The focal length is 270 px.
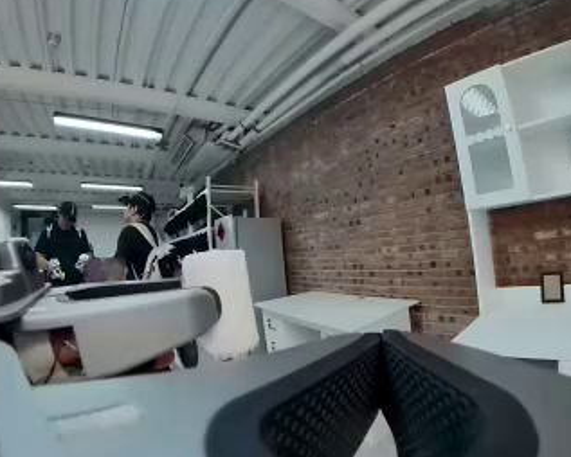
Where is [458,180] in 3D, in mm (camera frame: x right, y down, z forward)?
(993, -273, 1344)

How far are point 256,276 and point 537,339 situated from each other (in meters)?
2.422

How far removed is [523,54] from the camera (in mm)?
900

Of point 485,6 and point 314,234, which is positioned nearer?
point 485,6

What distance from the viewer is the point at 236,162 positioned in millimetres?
4251

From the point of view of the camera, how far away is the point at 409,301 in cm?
164.5

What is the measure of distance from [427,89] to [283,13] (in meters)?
1.278

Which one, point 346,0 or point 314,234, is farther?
point 314,234

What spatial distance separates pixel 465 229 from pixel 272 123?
2.271m

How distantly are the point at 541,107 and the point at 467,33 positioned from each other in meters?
0.749

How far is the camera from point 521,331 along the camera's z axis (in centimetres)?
72.0

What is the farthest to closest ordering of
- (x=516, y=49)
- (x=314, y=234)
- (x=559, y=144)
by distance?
(x=314, y=234) → (x=516, y=49) → (x=559, y=144)

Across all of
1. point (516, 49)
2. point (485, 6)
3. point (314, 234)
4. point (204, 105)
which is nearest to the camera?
point (516, 49)

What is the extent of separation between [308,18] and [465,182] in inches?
71.11

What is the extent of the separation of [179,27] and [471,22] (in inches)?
87.49

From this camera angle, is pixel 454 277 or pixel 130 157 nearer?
pixel 454 277

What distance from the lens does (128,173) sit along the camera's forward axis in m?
5.871

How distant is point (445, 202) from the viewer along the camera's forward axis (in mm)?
1430

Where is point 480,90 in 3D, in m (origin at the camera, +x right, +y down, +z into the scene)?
(0.850, -0.637, 0.918)

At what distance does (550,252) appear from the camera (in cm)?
91.4

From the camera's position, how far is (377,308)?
1.638m

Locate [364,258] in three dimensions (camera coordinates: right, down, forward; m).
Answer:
(0.598, 0.239, 2.043)

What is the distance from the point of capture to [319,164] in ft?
8.172
